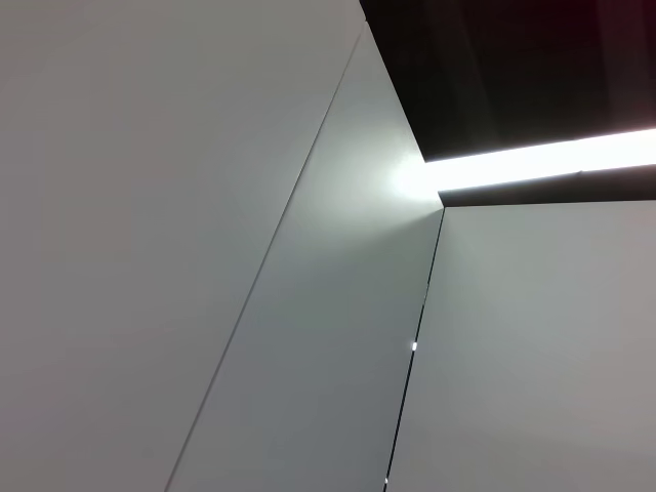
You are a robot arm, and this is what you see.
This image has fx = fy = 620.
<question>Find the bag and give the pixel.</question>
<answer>I don't see any bag in this image.</answer>
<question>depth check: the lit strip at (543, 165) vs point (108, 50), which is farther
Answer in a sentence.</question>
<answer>It's the lit strip at (543, 165).</answer>
